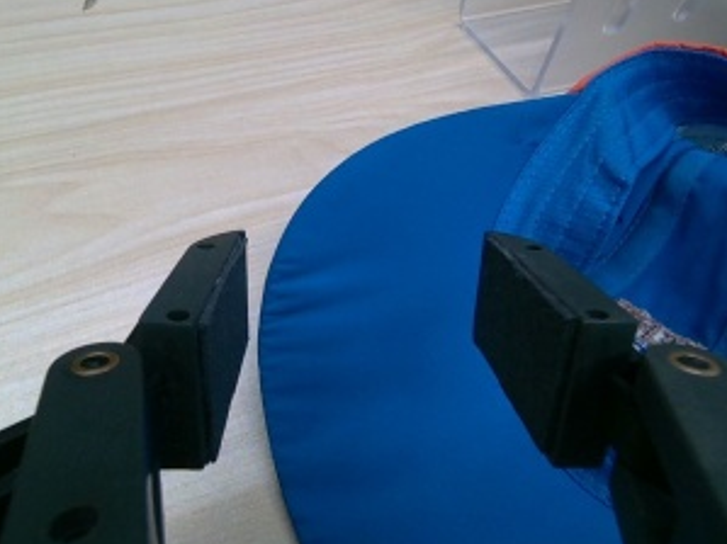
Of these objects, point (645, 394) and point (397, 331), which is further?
point (397, 331)

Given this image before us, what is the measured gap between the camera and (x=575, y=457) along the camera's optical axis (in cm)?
8.3

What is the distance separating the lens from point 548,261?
96 mm

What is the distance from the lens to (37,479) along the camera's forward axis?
0.051 meters

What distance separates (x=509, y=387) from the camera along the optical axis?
0.096 metres

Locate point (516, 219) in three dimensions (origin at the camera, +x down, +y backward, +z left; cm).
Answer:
(-1.6, -16.6, -4.7)

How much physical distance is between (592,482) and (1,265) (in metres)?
0.186

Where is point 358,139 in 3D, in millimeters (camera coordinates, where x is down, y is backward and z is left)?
(-53, -214, 2)

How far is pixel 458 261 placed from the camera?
0.525 feet

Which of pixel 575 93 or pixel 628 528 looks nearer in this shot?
pixel 628 528

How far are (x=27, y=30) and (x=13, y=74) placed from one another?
33mm

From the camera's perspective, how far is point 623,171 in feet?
0.522

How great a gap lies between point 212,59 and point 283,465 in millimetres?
182

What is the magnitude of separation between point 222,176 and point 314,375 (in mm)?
91

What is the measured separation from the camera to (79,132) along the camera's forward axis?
19.9cm

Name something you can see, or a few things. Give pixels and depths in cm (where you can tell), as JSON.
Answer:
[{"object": "blue cap", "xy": [399, 448], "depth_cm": 14.1}, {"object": "clear rack", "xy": [572, 32]}]

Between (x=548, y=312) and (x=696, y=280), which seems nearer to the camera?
(x=548, y=312)

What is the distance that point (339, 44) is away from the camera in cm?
24.9
